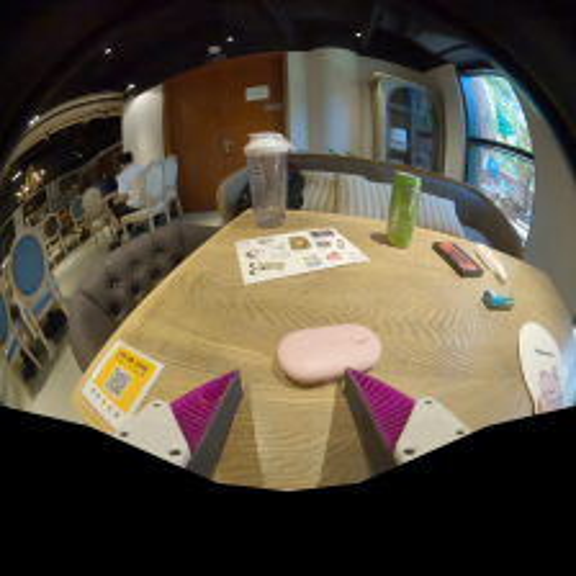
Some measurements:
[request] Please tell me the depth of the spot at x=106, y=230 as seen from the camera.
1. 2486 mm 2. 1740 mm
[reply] 1
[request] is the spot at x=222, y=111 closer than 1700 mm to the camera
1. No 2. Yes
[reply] 1
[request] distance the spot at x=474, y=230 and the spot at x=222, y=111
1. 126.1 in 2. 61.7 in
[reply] 1
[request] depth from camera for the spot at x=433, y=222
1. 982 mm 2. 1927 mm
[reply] 1
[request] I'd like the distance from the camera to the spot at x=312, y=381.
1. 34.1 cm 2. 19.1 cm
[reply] 2
